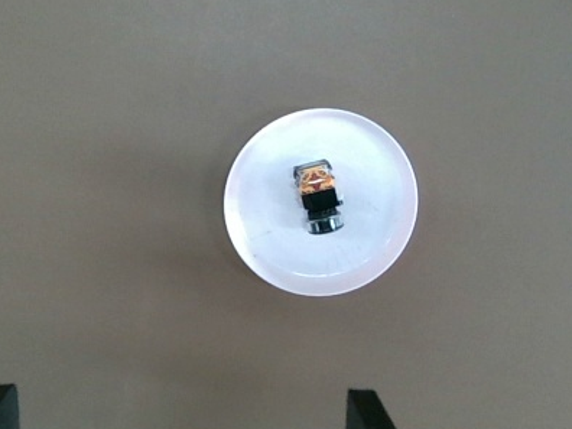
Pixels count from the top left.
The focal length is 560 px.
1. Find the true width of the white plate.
In reality, the white plate is 18.5 centimetres wide.
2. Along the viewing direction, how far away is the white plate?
The range from the camera to the white plate is 56.3 centimetres.
